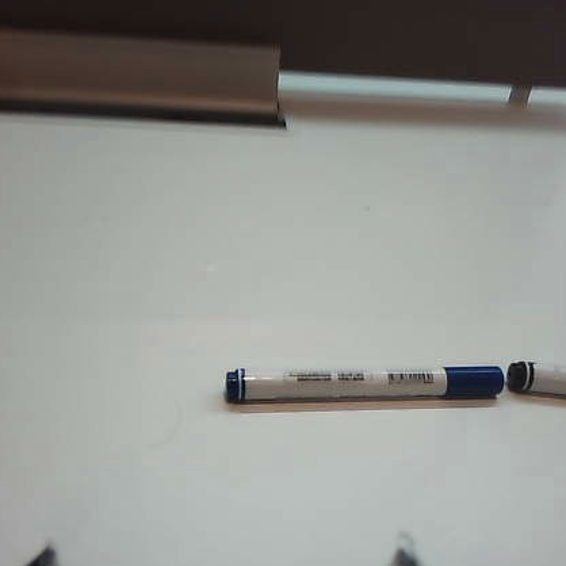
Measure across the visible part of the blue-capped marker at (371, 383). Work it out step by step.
True size ≈ 14.5 cm
Opposite edges: (225, 385), (504, 382)
Apparent size = √((504 - 225)² + (385 - 382)²) = 279 px
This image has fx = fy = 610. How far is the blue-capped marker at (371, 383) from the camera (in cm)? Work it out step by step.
Distance = focal length · true size / apparent size = 610 · 14.5 / 279 = 31.7 cm
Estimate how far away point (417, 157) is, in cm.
60.8
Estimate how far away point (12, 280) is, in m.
0.377
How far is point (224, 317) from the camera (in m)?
0.365
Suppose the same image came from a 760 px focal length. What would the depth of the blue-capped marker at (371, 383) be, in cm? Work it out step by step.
Distance = focal length · true size / apparent size = 760 · 14.5 / 279 = 39.5 cm
